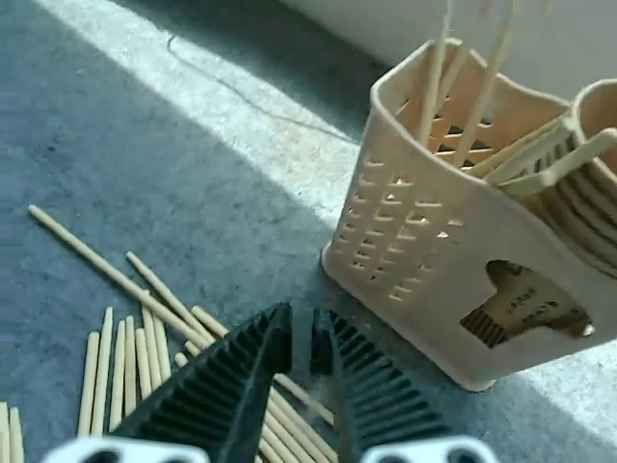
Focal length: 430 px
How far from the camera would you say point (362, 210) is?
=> 23.6 centimetres.
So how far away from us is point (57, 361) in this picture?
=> 25.0 centimetres.
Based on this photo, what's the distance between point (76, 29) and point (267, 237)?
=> 27.6 centimetres.
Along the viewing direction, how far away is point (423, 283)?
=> 24.3 centimetres.
